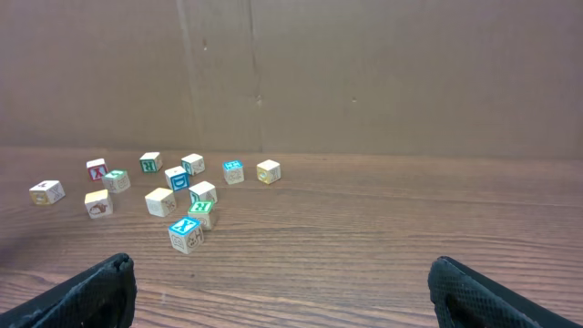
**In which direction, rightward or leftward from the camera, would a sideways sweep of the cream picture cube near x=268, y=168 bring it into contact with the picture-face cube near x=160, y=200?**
leftward

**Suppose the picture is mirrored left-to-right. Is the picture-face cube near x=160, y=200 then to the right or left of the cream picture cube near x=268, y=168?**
right

